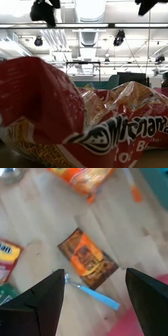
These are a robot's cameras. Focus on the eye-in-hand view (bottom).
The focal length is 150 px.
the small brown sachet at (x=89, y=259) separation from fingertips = 8.3 inches
